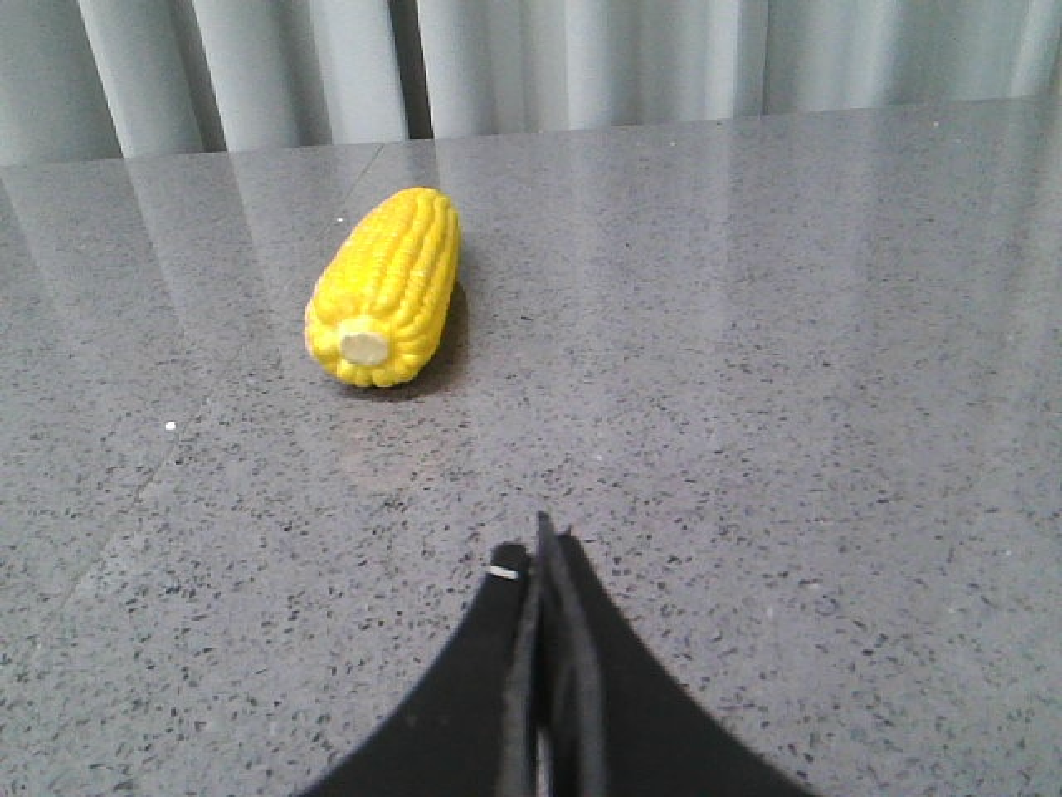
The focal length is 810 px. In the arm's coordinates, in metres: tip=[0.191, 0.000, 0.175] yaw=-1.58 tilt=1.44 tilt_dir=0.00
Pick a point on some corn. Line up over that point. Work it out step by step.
Corn: at (384, 284)
Where the gripper would land: below the image
Offset right in the image ≈ -0.058 m
Offset up in the image ≈ 0.187 m
Image right, in the arm's axes = (cos(yaw), sin(yaw)) = (cos(-1.58), sin(-1.58)) = (-0.009, -1.000)
Image up, in the arm's axes = (-sin(yaw), cos(yaw)) = (1.000, -0.009)
Move = offset right × image right + offset up × image up = -0.058 × (-0.009, -1.000) + 0.187 × (1.000, -0.009) = (0.188, 0.056) m
Target = tip + move = (0.191, 0.000) + (0.188, 0.056) = (0.379, 0.056) m
Length of the move = √(0.188² + 0.056²) = 0.196 m
Already lined up (within 0.02 m)? 0.196 ≥ 0.02, so no
